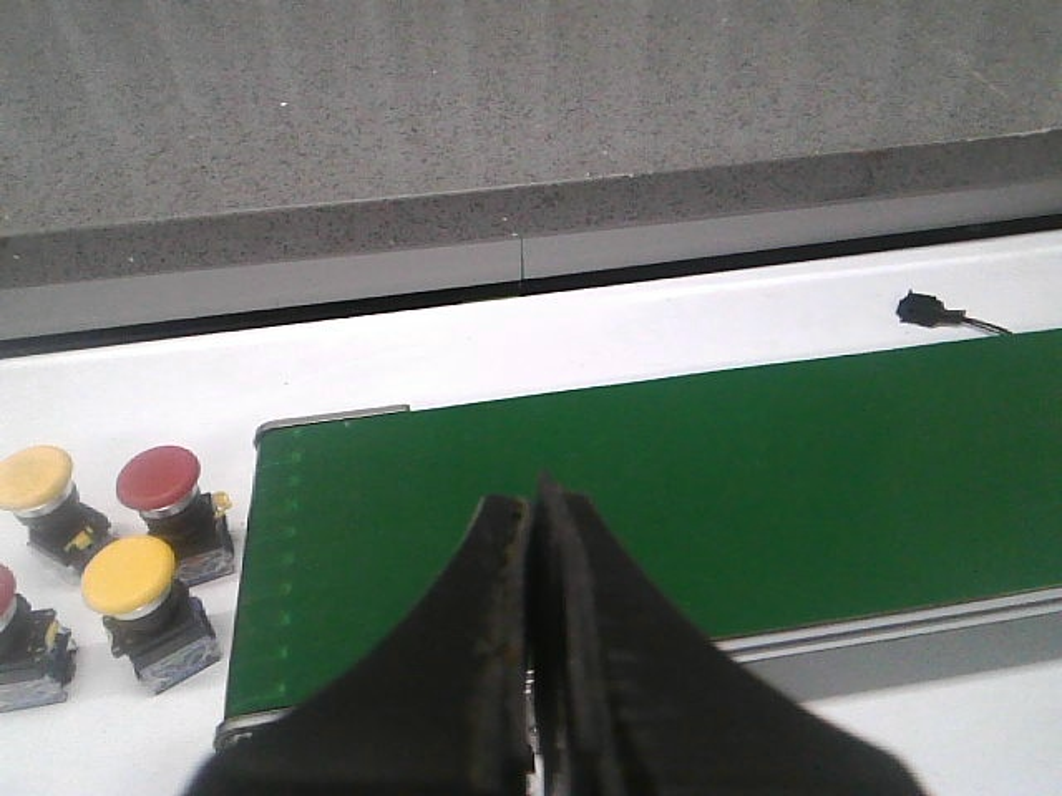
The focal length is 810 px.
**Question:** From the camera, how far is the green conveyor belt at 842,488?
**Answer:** That's 38.0 centimeters.

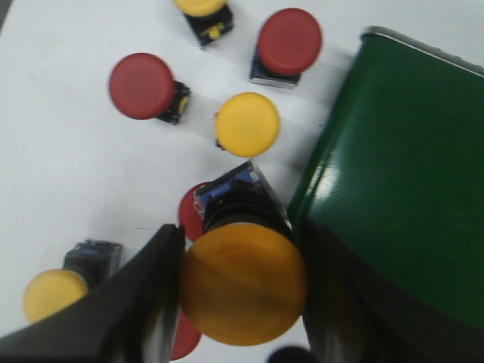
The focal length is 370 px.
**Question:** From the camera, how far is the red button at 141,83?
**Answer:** That's 21.3 centimeters.

